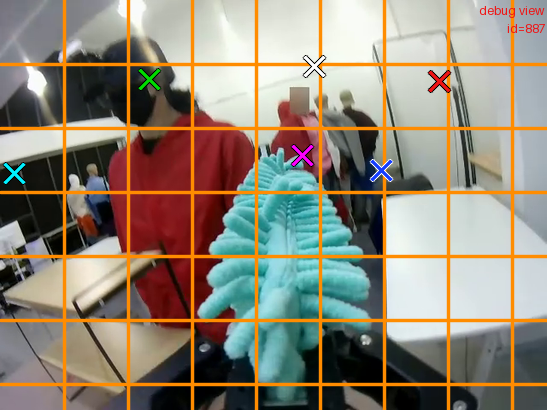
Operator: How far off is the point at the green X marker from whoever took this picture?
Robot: Around 0.66m
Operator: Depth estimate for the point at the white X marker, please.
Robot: Around 5.45m
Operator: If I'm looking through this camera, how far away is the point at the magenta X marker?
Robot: Around 2.34m
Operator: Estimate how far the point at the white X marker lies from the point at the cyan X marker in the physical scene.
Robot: Around 6.82m
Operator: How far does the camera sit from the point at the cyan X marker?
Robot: Around 5.01m
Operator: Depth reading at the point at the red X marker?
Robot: Around 3.01m
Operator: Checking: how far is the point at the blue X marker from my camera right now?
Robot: Around 5.89m
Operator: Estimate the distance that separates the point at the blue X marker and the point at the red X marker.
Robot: Around 2.96m
